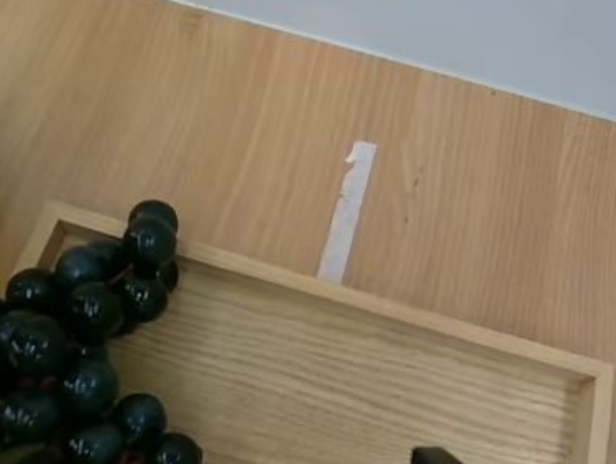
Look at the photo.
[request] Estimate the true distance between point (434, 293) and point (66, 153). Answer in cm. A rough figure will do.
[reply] ~20 cm
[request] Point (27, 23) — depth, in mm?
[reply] Estimated at 360 mm.
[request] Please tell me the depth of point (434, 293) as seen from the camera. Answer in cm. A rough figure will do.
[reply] Point (434, 293) sits about 31 cm away.
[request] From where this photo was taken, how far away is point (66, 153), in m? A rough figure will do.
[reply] The camera is 0.33 m from point (66, 153).
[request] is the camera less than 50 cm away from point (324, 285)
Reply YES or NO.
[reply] YES.
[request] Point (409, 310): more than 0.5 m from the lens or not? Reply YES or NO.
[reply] NO.
